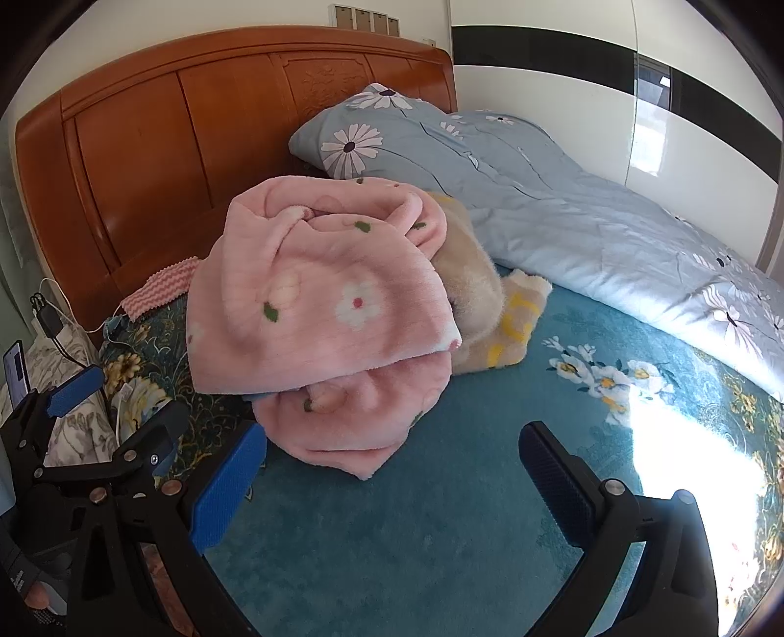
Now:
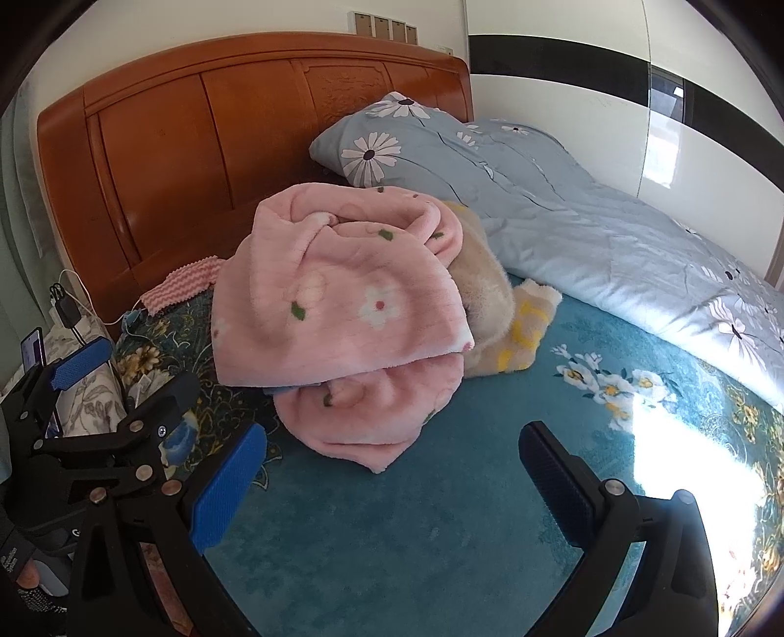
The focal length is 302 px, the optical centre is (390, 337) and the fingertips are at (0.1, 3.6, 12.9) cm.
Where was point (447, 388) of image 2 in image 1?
[435, 388]
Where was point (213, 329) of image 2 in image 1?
[188, 334]
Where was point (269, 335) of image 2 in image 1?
[243, 339]
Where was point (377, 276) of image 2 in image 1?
[354, 272]
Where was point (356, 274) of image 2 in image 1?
[332, 270]
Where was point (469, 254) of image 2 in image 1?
[455, 245]
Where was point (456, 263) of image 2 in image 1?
[441, 255]
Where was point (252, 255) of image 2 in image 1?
[224, 254]
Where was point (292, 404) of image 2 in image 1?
[272, 410]
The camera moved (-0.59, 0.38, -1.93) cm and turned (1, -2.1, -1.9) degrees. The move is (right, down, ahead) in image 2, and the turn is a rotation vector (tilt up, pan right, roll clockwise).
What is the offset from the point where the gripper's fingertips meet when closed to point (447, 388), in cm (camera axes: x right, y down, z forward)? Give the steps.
Same point in image 1: (435, 388)
Lens distortion: small
With the camera's turn undone = (435, 388) rotated by (-1, 2.1, 1.9) degrees = (445, 395)
Shift in y = 395 − 388 = 7 px, too small to triangulate
Depth ≈ 30.3 cm
Right of the camera ≈ 5.9 cm
Down from the camera ≈ 5.2 cm
Offset = (right, down, depth) − fingertips = (5.9, 5.2, 30.3) − (0.1, 3.6, 12.9) = (5.8, 1.6, 17.4) cm
Between the fingers? no
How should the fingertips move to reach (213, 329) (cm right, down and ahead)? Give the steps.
Same point in image 1: (188, 334)
Lens distortion: too large to triangulate
Depth ≈ 28.2 cm
Right of the camera ≈ -18.8 cm
Down from the camera ≈ -0.9 cm
Offset = (right, down, depth) − fingertips = (-18.8, -0.9, 28.2) − (0.1, 3.6, 12.9) = (-18.9, -4.5, 15.3) cm
Between the fingers? no
